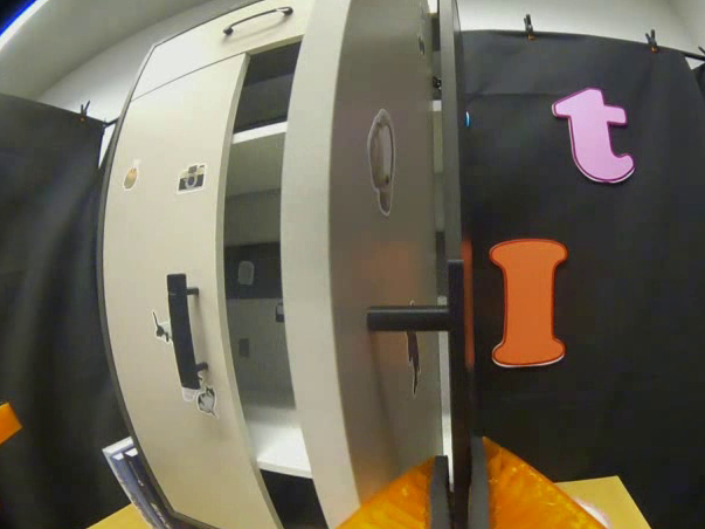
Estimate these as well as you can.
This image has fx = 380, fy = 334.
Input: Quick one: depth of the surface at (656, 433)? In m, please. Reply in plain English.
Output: The camera is 0.492 m from the surface at (656, 433).
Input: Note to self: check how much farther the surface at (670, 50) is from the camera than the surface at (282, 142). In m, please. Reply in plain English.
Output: Roughly 0.141 m.
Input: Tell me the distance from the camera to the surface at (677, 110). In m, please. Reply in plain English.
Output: It's roughly 0.508 m from the lens.
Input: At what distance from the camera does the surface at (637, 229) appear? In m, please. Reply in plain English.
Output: It's about 0.535 m away.
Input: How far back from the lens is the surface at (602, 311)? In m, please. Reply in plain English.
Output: Roughly 0.551 m from the viewpoint.
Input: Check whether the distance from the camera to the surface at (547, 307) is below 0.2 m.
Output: No.
